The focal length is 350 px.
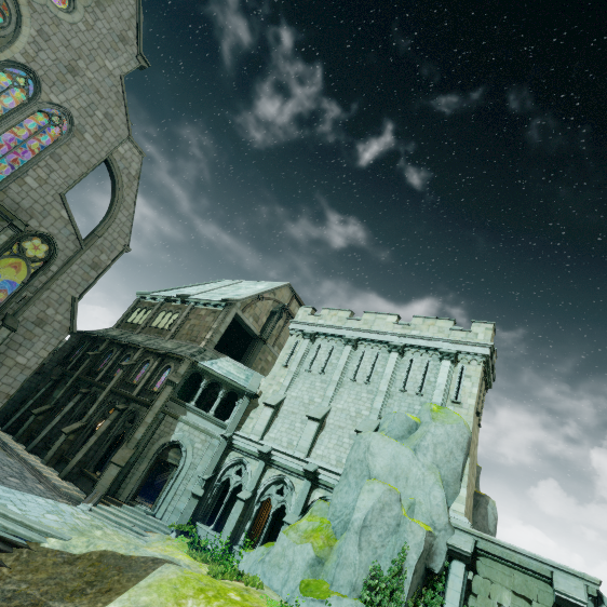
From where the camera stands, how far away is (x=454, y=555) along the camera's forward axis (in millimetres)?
13188

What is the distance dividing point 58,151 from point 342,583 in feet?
88.1

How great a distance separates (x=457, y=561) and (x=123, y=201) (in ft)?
91.0

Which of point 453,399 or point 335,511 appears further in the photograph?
point 453,399

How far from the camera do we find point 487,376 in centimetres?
2019

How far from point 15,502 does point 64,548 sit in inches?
149

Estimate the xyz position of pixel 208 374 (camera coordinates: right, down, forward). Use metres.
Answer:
(-6.31, 4.82, 23.46)

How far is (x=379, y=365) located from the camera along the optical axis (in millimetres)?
21366

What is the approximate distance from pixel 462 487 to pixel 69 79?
3125cm

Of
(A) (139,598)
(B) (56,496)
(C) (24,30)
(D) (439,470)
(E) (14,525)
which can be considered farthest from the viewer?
(C) (24,30)

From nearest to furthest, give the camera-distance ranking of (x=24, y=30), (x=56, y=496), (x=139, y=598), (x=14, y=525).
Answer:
(x=139, y=598)
(x=14, y=525)
(x=56, y=496)
(x=24, y=30)

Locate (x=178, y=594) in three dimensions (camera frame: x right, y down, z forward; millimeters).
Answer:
(-3845, 9060, 10687)

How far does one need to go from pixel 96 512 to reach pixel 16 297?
12570 mm

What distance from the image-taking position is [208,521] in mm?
25719

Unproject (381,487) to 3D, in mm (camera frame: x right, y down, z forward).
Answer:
(3254, 7592, 13946)

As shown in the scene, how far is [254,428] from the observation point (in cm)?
2150

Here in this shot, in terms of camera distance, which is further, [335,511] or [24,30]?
[24,30]

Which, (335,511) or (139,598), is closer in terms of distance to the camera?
(139,598)

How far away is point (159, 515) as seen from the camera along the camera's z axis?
19.5 meters

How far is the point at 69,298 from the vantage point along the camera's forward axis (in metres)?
22.3

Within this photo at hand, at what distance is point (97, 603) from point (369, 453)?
11000mm

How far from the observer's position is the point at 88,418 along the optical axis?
23330mm

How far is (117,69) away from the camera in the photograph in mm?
23921
